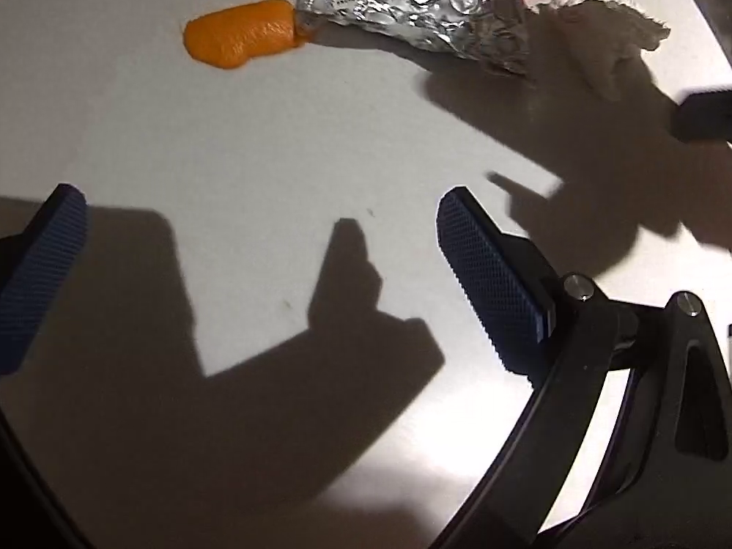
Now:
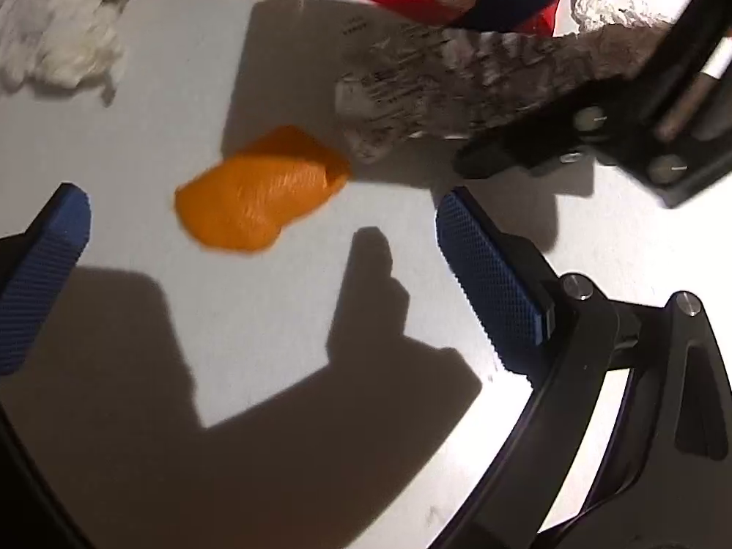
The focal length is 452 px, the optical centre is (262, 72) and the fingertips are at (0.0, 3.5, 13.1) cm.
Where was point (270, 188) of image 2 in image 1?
[250, 29]
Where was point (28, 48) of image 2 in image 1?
out of view
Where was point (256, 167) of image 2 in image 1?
[245, 14]
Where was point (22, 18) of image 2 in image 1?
out of view
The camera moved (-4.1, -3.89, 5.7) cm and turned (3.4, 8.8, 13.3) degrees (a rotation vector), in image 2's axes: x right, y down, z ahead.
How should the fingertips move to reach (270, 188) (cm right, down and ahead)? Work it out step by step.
In image 1: (250, 29)
Lens distortion: small
Corrected for the turn = (250, 29) rotated by (-3.4, -8.8, -13.3) degrees = (174, 67)
Disparity in y = 67 − 188 = -121 px
Pixels from centre = 67 − 72 = -5 px
Depth = (focal length × move down − pixels from centre × move ahead) ÷ disparity = (452 × (-3.89) − (-5) × 5.7) ÷ (-121) = (-1758.28 − (-28.5)) ÷ (-121) = -1729.78 ÷ (-121) = 14.3 cm
Right of the camera = (x − centre x) × depth ÷ focal length = (270 − 262) × 14.3 ÷ 452 = 0.3 cm
Down from the camera = (y − centre y) × depth ÷ focal length = (188 − 72) × 14.3 ÷ 452 = 3.7 cm
Offset = (right, down, depth) − fingertips = (0.3, 3.7, 14.3) − (0.0, 3.5, 13.1) = (0.3, 0.2, 1.2) cm
Between the fingers? maybe
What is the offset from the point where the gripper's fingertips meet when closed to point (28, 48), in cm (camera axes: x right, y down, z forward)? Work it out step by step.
In image 1: out of view, so can't triangulate
Depth by eye ≈ 17.1 cm
Right of the camera ≈ -9.8 cm
Down from the camera ≈ -1.0 cm
Offset = (right, down, depth) − fingertips = (-9.8, -1.0, 17.1) − (0.0, 3.5, 13.1) = (-9.8, -4.5, 4.0) cm
Between the fingers? no
